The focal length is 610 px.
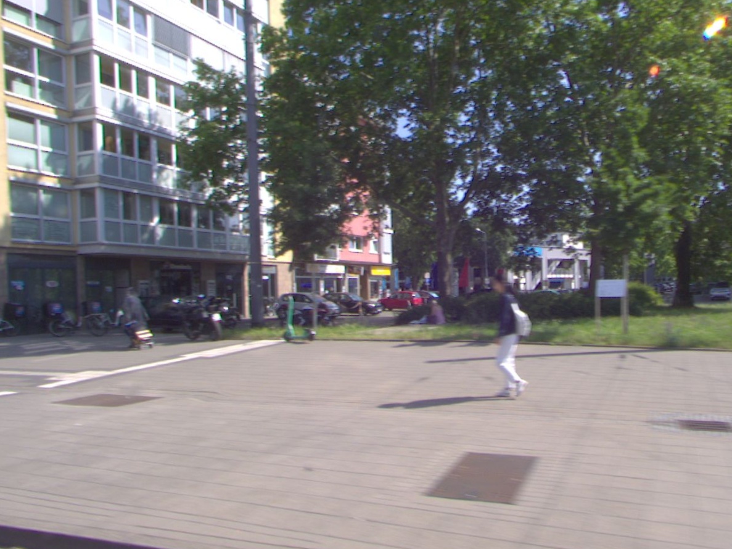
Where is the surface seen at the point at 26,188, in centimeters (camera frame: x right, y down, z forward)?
(-1324, -321, 2574)

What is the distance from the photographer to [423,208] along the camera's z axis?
109 feet

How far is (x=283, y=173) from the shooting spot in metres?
22.2

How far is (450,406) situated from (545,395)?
141cm

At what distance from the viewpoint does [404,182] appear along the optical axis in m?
23.3

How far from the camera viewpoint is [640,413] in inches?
268

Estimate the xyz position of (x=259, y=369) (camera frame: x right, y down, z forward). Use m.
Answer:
(-1.95, 1.71, 11.58)

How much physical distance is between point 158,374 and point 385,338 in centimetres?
583

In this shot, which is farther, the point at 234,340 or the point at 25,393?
the point at 234,340

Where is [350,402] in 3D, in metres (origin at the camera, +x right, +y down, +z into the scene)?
(-0.20, 1.68, 8.25)

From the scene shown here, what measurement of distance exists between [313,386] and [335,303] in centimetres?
2511

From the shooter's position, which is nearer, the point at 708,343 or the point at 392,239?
the point at 708,343

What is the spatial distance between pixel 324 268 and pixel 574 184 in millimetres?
23385

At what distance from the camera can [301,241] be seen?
18.7m

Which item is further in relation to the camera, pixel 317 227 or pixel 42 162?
pixel 42 162

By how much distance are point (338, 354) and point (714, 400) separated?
755cm

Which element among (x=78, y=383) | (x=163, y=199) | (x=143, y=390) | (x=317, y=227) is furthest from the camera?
(x=163, y=199)

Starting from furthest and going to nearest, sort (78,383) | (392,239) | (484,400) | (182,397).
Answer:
1. (392,239)
2. (78,383)
3. (182,397)
4. (484,400)

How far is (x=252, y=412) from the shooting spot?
25.2ft

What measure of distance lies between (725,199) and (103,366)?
89.0 feet

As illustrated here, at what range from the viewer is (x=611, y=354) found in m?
11.4

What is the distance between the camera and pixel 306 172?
2211cm

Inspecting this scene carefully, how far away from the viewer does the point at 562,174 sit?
23989 millimetres
